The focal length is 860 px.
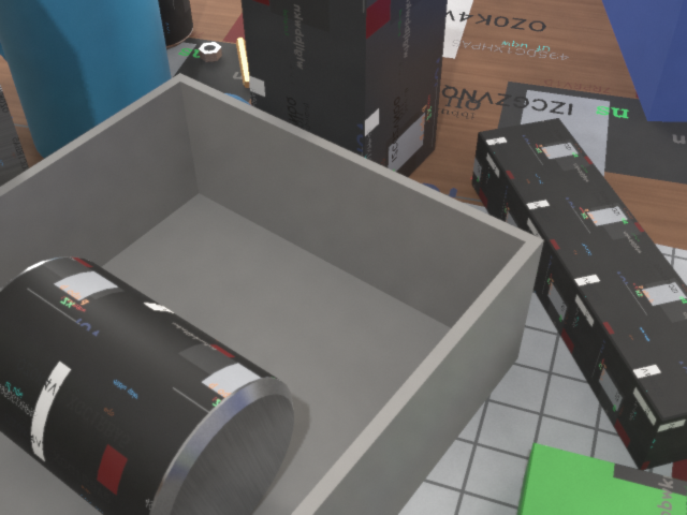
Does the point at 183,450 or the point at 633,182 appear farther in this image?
the point at 633,182

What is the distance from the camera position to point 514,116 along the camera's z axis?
52.2cm

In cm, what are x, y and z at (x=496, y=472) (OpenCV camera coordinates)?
(6.2, 8.8, 34.9)

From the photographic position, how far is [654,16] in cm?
50.8

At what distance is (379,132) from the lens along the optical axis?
0.425 m

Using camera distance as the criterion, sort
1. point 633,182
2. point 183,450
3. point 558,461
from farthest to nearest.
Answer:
point 633,182
point 558,461
point 183,450

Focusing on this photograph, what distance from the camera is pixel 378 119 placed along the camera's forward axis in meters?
0.418

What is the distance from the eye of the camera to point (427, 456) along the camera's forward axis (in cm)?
33.5

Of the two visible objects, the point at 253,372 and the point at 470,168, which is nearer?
the point at 253,372

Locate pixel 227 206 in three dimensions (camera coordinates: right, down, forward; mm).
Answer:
(-62, -27, 459)

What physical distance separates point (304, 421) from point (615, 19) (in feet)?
1.252

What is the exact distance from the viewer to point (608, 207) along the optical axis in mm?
407

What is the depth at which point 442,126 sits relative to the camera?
516mm

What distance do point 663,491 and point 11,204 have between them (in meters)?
0.286

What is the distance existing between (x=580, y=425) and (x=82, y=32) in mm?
302

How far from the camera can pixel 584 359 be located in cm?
37.8

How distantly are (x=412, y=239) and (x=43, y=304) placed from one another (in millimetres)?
157
